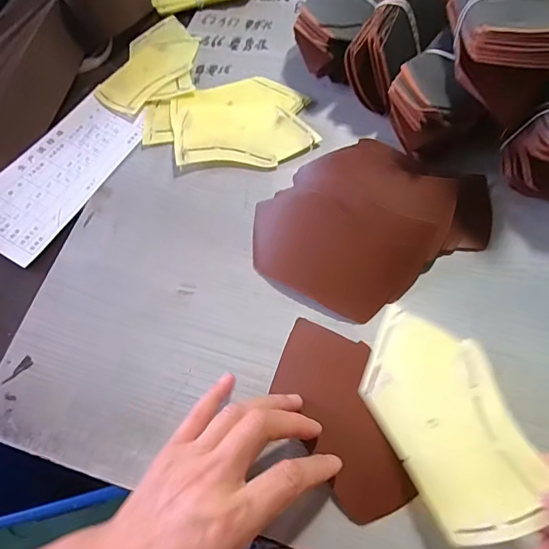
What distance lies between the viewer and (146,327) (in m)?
0.334

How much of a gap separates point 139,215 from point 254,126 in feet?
0.472

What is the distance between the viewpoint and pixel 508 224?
0.368 m

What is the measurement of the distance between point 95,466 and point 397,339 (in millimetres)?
234

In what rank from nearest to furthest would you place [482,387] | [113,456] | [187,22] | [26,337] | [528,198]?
[482,387], [113,456], [26,337], [528,198], [187,22]

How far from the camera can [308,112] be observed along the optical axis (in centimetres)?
42.7

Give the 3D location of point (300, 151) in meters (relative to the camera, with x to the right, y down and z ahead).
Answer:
(0.025, -0.120, 0.402)

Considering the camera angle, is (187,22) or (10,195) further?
(187,22)

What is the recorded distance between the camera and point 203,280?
13.72 inches

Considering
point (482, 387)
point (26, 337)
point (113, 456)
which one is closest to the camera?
point (482, 387)

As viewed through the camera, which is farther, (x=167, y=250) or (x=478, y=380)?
(x=167, y=250)

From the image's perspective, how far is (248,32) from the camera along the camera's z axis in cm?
48.6

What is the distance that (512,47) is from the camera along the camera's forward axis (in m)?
0.300

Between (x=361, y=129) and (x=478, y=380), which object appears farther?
(x=361, y=129)

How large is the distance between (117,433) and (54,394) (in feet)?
0.205

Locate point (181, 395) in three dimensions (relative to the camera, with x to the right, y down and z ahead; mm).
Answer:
(-70, 92, 310)

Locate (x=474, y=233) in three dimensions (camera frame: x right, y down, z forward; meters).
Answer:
(0.176, -0.036, 0.362)

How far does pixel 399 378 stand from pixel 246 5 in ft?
1.570

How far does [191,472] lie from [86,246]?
224 millimetres

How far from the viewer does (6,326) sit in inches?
13.32

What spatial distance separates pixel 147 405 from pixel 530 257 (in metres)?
0.338

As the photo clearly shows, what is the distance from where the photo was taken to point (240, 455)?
23.9cm

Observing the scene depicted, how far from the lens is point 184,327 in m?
0.332
